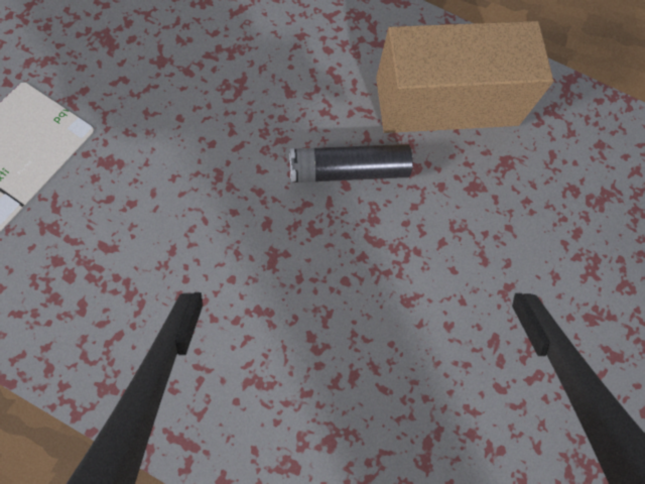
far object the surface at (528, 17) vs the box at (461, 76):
the surface at (528, 17)
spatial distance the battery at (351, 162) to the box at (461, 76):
70 mm
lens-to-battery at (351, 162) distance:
278 mm
